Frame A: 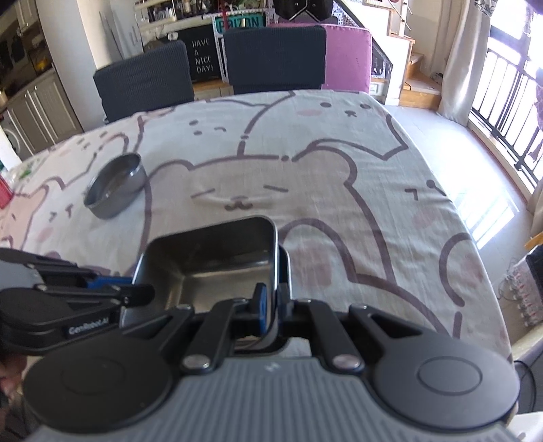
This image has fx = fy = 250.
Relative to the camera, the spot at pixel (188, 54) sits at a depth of 159.5 cm.
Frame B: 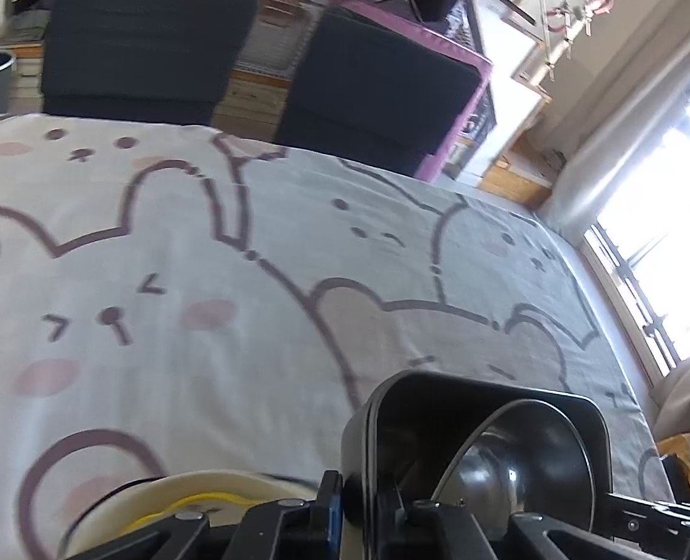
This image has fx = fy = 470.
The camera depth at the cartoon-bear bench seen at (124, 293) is 35.6 cm.
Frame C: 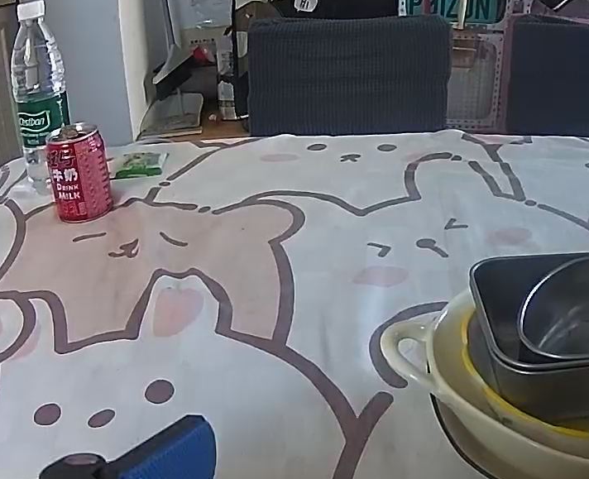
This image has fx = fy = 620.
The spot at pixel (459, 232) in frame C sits 57.7 cm from the camera.
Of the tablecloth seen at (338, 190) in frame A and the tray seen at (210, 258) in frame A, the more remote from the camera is the tablecloth.
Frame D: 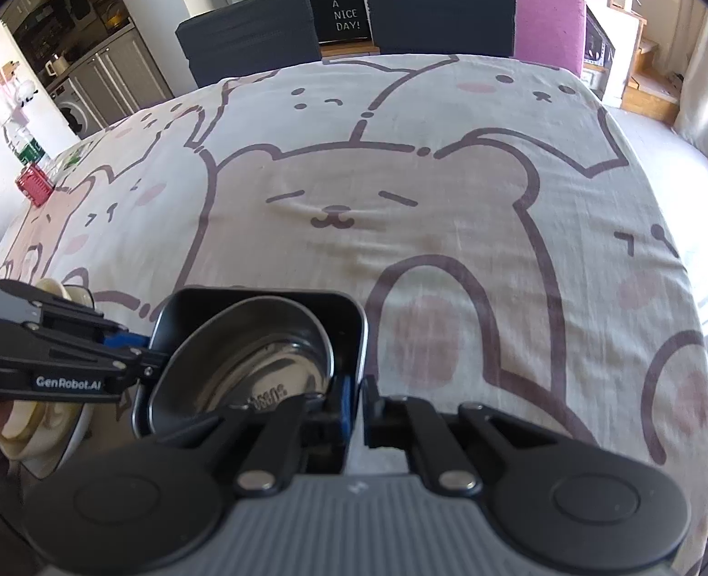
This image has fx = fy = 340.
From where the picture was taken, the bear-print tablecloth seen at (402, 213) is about 26.6 cm away.
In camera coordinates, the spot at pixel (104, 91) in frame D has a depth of 185.0 cm.
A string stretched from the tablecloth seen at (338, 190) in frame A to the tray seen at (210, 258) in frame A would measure 20.7 cm.
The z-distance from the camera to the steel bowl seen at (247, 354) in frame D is 16.8 cm.
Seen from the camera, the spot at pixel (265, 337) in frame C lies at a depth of 45.8 cm.
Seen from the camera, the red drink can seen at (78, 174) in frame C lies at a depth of 63.0 cm.
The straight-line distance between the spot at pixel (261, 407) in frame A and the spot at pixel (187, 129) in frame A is 51.0 cm.
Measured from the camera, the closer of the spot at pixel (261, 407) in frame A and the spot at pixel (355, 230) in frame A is the spot at pixel (261, 407) in frame A.
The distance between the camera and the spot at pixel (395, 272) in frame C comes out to 52.4 cm.
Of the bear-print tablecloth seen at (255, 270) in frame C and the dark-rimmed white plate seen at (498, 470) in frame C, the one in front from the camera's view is the dark-rimmed white plate.
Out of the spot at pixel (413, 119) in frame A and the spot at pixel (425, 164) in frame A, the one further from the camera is the spot at pixel (413, 119) in frame A.
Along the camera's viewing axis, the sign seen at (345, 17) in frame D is 151.1 cm out.
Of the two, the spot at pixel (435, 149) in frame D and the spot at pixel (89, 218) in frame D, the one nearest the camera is the spot at pixel (435, 149) in frame D.
